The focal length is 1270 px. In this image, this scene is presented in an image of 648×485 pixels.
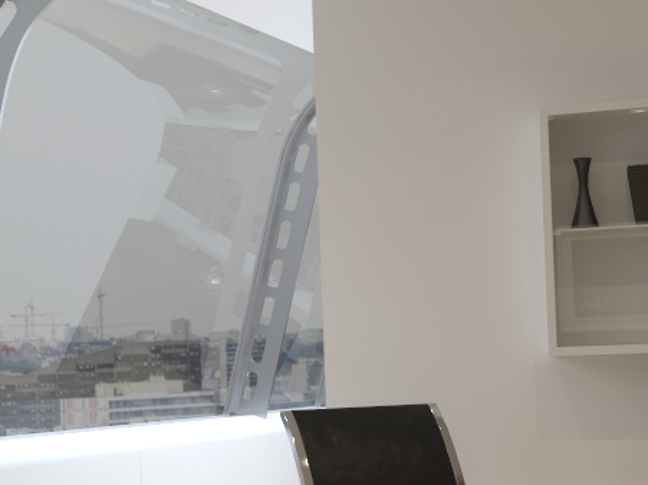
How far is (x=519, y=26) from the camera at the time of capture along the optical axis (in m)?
5.03

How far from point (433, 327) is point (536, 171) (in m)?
0.72

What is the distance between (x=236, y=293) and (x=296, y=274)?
1.57ft

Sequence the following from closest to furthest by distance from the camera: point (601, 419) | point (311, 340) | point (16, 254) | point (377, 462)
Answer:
point (377, 462)
point (601, 419)
point (16, 254)
point (311, 340)

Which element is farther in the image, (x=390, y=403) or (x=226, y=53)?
(x=226, y=53)

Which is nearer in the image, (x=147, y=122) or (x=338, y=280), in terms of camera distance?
(x=338, y=280)

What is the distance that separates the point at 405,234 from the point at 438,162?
0.31 metres

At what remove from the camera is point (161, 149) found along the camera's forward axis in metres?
8.26

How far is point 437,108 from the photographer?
200 inches

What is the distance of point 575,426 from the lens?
4.85 metres

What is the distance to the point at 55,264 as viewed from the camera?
755cm

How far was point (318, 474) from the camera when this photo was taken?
14.2ft

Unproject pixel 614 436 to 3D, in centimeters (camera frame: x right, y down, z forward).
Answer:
(109, 73, 481)

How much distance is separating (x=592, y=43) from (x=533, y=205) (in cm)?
65

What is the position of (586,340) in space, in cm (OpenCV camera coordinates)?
(96, 36, 470)

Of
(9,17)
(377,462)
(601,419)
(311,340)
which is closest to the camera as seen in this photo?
(377,462)

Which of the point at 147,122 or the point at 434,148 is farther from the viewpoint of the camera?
the point at 147,122

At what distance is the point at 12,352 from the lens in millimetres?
7362

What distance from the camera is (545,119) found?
481 cm

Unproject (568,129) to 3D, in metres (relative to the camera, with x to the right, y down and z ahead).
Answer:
(0.89, -0.41, 4.78)

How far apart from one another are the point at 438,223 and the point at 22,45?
102 inches

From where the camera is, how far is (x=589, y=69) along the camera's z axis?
4.95m

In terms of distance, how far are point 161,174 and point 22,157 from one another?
1365 mm
